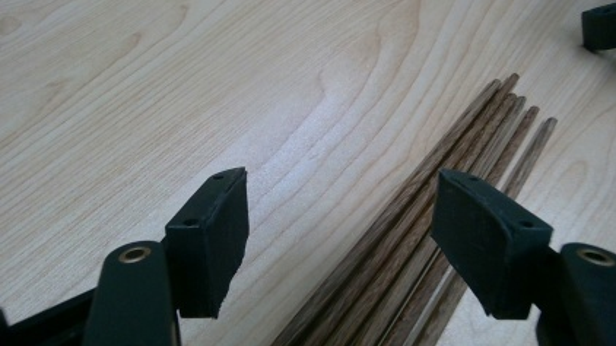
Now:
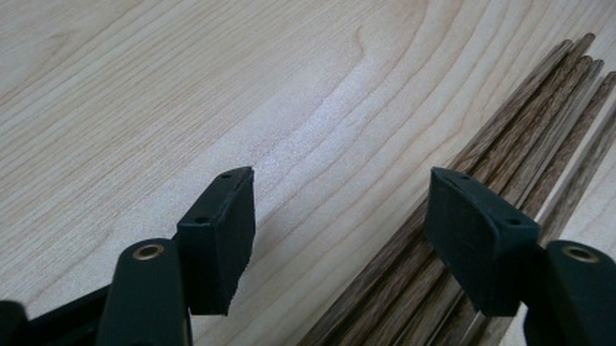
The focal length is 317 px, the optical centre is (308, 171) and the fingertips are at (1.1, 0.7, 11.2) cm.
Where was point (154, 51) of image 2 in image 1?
[139, 96]
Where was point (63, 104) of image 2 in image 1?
[58, 146]
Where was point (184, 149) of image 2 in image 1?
[167, 183]
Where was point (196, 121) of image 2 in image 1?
[177, 158]
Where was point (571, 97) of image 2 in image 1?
[499, 128]
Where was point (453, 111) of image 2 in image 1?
[401, 143]
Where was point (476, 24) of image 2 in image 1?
[421, 66]
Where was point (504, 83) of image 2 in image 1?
[444, 118]
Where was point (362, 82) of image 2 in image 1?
[323, 119]
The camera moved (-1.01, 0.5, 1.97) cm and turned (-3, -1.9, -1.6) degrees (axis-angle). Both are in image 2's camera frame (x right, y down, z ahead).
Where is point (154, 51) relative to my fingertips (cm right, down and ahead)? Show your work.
Match in image 1: (139, 96)
Lens distortion: small
Without the rotation = (139, 96) rotated by (3, 1.9, 1.6) degrees = (152, 75)
Disparity in y = 75 − 51 = 24 px
Pixels from centre = 75 − 171 = -96 px
Depth = (focal length × move down − pixels from centre × move ahead) / disparity = (317 × 0.5 − (-96) × 1.97) / 24 = (158.5 − (-189.12)) / 24 = 347.62 / 24 = 14.5 cm
Right of the camera = (x − centre x) × depth / focal length = (154 − 308) × 14.5 / 317 = -7.0 cm
Down from the camera = (y − centre y) × depth / focal length = (51 − 171) × 14.5 / 317 = -5.5 cm
Offset = (right, down, depth) − fingertips = (-7.0, -5.5, 14.5) − (1.1, 0.7, 11.2) = (-8.1, -6.2, 3.3) cm
If I closed now, would that point be between the fingertips? no
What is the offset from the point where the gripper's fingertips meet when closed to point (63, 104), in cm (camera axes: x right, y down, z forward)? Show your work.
Match in image 1: (58, 146)
Lens distortion: small
Without the rotation = (58, 146) rotated by (3, 1.9, 1.6) degrees = (74, 123)
Disparity in y = 123 − 104 = 19 px
Pixels from centre = 123 − 171 = -48 px
Depth = (focal length × move down − pixels from centre × move ahead) / disparity = (317 × 0.5 − (-48) × 1.97) / 19 = (158.5 − (-94.56)) / 19 = 253.06 / 19 = 13.3 cm
Right of the camera ≈ -10.4 cm
Down from the camera ≈ -2.9 cm
Offset = (right, down, depth) − fingertips = (-10.4, -2.9, 13.3) − (1.1, 0.7, 11.2) = (-11.5, -3.6, 2.1) cm
If I closed now, would that point be between the fingertips? no
